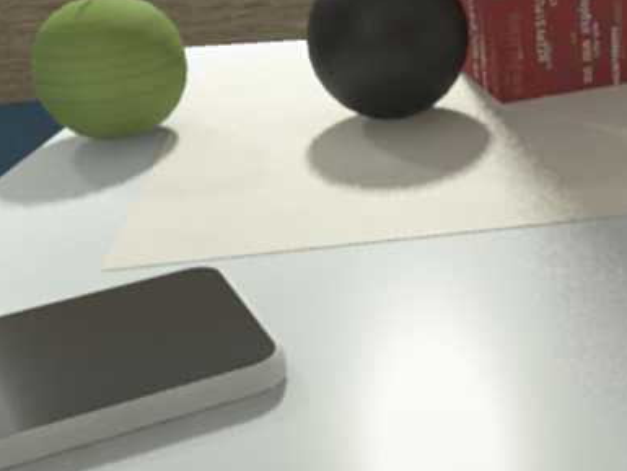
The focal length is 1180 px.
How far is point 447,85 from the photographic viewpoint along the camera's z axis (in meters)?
0.471

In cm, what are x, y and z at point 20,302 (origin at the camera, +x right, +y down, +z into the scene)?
(-8.8, 2.0, 36.7)

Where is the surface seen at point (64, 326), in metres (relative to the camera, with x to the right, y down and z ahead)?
(-0.067, 0.025, 0.327)

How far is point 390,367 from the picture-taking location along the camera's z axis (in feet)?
0.977

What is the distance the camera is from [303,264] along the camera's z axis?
36.5 cm

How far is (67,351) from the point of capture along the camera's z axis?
0.313m

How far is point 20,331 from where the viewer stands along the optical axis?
32.8 centimetres

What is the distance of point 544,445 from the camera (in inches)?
10.06

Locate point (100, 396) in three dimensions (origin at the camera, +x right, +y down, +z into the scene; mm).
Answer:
(-51, 38, 287)

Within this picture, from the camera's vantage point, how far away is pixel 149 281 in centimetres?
34.8

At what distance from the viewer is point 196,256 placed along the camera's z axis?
1.251 feet

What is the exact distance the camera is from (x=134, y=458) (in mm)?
275
